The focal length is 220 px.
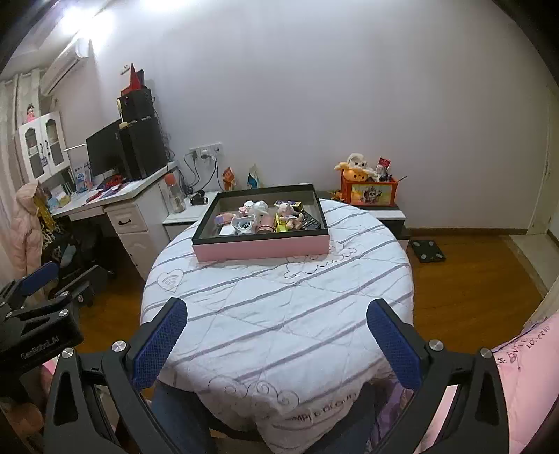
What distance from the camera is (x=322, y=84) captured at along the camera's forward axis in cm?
101.0

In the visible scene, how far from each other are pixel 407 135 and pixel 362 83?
44.5 cm

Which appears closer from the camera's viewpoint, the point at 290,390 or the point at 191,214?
the point at 290,390

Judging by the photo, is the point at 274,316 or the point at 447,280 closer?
the point at 274,316

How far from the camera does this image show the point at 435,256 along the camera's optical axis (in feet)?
4.196

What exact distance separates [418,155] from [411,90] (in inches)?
18.11

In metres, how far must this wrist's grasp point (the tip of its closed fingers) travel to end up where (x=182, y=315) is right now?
0.058

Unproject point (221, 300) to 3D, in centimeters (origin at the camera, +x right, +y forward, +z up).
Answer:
(-9.4, 35.5, -10.5)

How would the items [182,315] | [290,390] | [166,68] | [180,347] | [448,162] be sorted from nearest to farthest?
[182,315], [290,390], [180,347], [166,68], [448,162]

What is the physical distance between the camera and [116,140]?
3.707 feet

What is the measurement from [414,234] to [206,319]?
1.731 m

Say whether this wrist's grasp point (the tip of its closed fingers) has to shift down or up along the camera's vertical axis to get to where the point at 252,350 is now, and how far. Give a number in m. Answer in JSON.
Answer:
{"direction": "down", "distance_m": 0.118}

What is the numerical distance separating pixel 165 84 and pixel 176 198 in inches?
32.66

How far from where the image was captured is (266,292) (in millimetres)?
362

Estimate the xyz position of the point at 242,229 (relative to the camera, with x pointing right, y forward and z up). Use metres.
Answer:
(-0.072, 0.469, 0.021)

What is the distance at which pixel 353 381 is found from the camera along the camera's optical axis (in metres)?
0.224

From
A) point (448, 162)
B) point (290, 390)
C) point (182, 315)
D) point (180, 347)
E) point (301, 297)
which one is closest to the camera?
point (182, 315)

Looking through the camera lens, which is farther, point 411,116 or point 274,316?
point 411,116

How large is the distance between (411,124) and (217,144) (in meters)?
1.296

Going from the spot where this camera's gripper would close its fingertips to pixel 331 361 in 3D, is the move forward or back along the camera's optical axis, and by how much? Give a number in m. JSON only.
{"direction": "forward", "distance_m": 0.116}

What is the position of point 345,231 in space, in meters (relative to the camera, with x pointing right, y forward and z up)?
(0.160, 0.480, 0.020)

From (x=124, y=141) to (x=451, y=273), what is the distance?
231.2 cm

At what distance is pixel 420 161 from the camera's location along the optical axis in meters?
1.183

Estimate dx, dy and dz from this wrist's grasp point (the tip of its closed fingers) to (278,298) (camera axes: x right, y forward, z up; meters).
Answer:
(0.004, 0.220, -0.061)

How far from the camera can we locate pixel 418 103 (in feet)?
3.136

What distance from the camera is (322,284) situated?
14.27 inches

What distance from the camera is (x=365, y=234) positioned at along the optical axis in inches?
18.05
